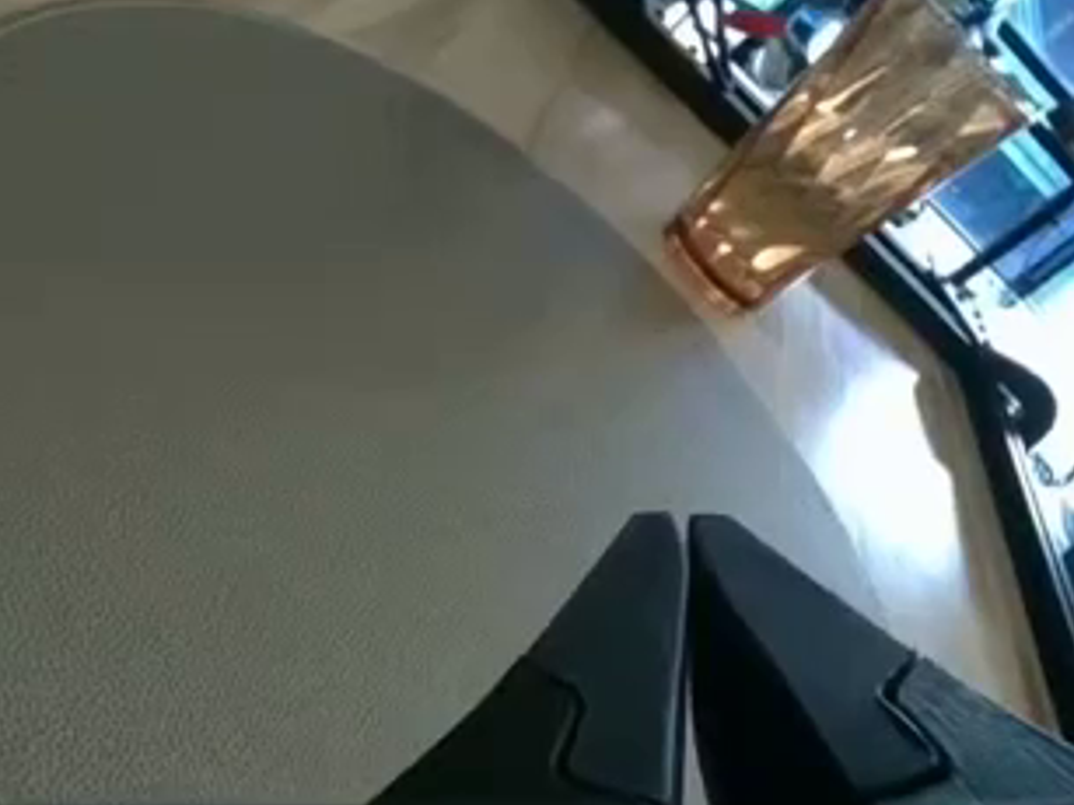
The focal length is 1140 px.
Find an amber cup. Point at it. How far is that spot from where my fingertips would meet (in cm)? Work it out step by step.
Where the fingertips would meet: pixel (708, 580), depth ≈ 10.9 cm
Amber cup: pixel (904, 106), depth ≈ 47.4 cm
Forward = object depth − fingertip depth = 47.4 − 10.9 = 36.5 cm
Right of the fingertips ≈ 11.7 cm
Down from the fingertips ≈ -13.5 cm
Distance = √(forward² + right² + down²) = √(36.5² + 11.7² + (-13.5)²) = 40.6 cm
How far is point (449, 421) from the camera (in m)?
0.333
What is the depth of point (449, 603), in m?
0.285
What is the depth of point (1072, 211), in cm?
415.6
